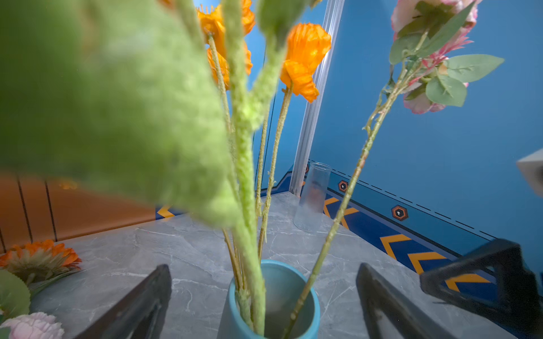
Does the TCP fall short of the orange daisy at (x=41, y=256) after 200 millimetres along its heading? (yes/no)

no

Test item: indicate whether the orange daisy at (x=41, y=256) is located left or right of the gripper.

left

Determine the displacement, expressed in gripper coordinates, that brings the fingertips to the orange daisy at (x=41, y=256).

left by 368 millimetres; down by 180 millimetres; forward by 161 millimetres

